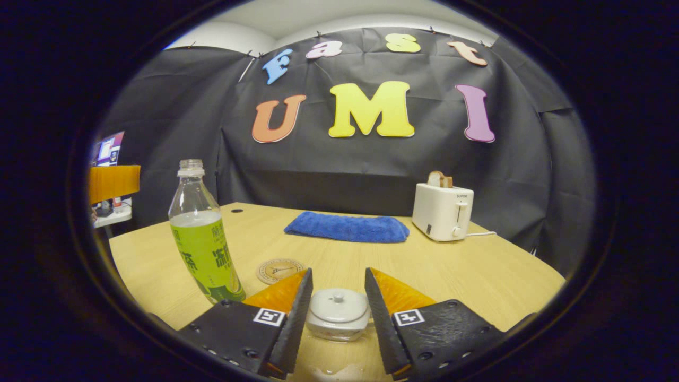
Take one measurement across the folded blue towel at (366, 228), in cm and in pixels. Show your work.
Real span: about 37.0 cm
Opposite edges: (289, 223), (409, 231)
Apparent span = sqrt((409 - 289)^2 + (231 - 223)^2) = 120 px
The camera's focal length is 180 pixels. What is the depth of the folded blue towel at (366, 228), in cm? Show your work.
Distance = focal length * real span / apparent span = 180 * 37.0 / 120 = 55.5 cm
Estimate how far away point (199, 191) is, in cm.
12.5
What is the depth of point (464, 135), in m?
0.50
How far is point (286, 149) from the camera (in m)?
0.78
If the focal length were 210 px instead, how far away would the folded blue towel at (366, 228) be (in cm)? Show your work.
Distance = focal length * real span / apparent span = 210 * 37.0 / 120 = 64.8 cm
